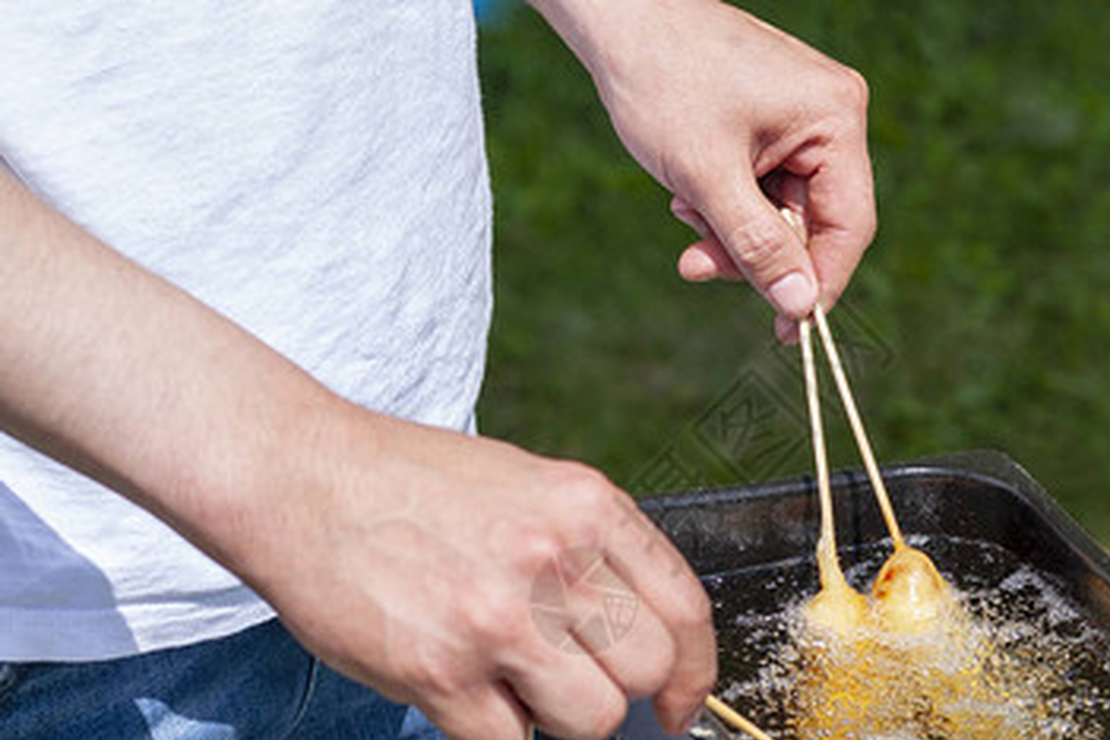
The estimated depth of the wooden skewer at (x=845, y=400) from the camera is 116 cm.
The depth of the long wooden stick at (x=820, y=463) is 112 cm.
